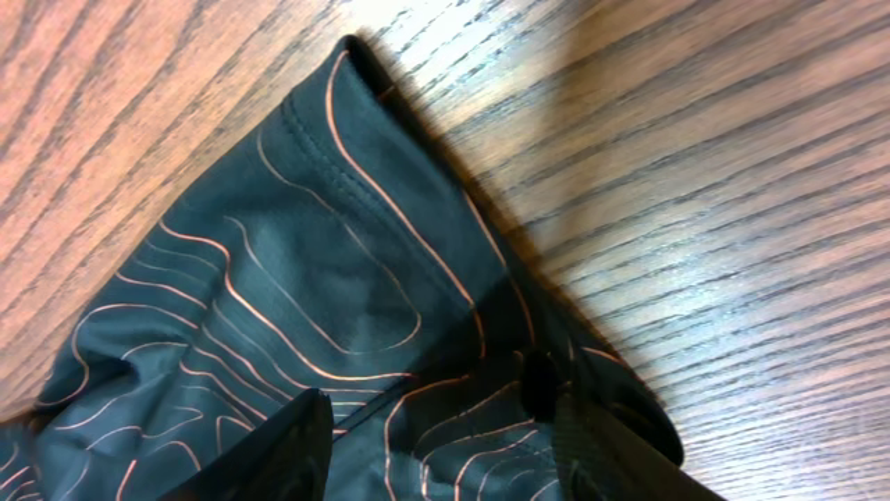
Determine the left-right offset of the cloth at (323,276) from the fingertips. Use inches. Left by 1.2 in.
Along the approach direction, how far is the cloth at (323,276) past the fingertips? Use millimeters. Approx. 32 mm.
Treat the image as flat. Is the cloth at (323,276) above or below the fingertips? Above.
